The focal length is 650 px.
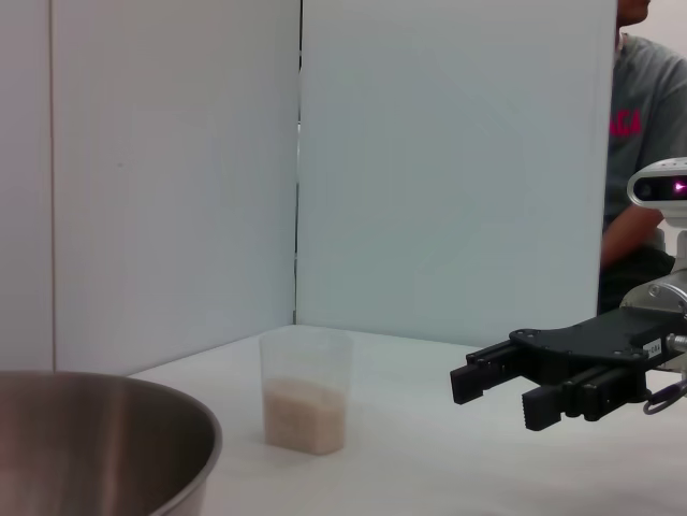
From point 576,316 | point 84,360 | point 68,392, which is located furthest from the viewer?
point 576,316

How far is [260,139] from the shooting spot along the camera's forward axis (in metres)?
0.902

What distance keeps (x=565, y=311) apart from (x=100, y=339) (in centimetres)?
56.3

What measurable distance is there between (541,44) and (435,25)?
5.74 inches

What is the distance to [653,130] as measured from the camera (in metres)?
1.193

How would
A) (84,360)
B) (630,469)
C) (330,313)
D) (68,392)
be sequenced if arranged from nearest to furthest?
(68,392)
(630,469)
(84,360)
(330,313)

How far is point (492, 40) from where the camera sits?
86.3cm

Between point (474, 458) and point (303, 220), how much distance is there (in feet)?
1.759

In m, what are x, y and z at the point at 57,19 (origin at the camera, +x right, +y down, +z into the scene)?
(-0.249, -0.215, 0.590)

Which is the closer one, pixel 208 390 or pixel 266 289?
pixel 208 390

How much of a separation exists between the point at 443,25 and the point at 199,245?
1.451 feet

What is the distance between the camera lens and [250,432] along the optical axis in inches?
23.17

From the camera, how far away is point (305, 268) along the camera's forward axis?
100.8 centimetres

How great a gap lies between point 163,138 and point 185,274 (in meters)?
0.160

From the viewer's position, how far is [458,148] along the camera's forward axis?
2.928 feet

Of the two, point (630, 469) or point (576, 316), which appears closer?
point (630, 469)

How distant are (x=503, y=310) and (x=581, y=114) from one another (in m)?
0.268

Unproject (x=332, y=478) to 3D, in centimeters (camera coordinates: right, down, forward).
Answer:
(-0.3, 16.6, 50.0)

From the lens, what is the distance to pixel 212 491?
0.474m

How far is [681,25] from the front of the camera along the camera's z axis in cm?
172.3

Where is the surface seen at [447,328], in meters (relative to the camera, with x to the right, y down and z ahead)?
(0.156, 0.095, 0.920)

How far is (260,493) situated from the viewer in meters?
0.472

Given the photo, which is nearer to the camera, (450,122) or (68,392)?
(68,392)
